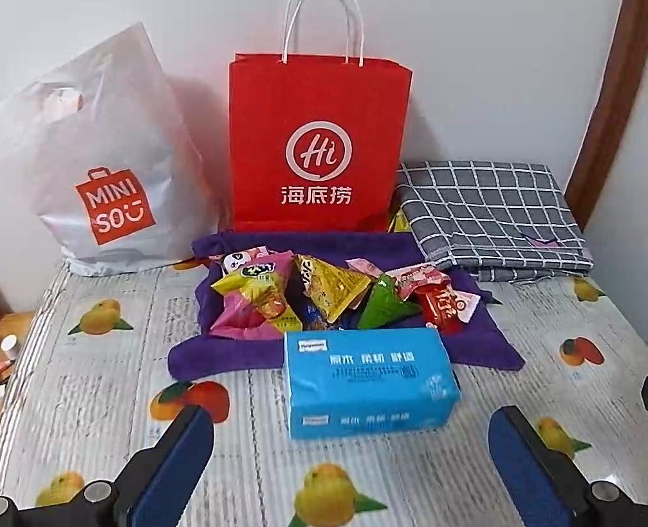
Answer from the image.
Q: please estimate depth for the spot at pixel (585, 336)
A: Its depth is about 471 mm.
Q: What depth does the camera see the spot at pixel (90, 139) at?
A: Around 376 mm.
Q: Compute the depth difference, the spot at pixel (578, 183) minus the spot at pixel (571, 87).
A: I'd say 116 mm.
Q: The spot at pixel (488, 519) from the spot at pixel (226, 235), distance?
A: About 464 mm.
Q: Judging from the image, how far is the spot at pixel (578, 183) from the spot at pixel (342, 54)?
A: About 559 mm, straight-line.
